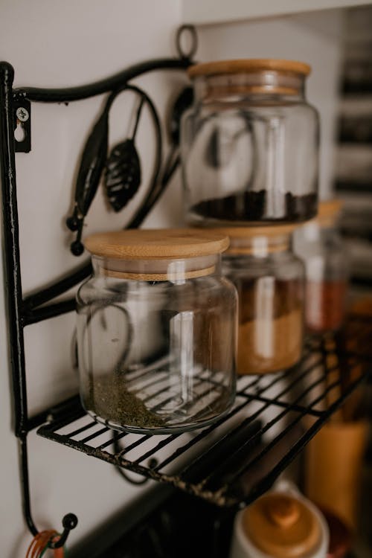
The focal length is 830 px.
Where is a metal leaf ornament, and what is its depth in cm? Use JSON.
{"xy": [88, 177], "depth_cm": 53.4}
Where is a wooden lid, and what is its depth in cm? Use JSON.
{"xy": [157, 243], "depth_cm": 47.8}
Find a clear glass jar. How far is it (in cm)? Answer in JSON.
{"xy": [156, 330], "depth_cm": 55.5}
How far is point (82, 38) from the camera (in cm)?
52.4
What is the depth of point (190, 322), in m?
0.51
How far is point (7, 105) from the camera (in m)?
0.47
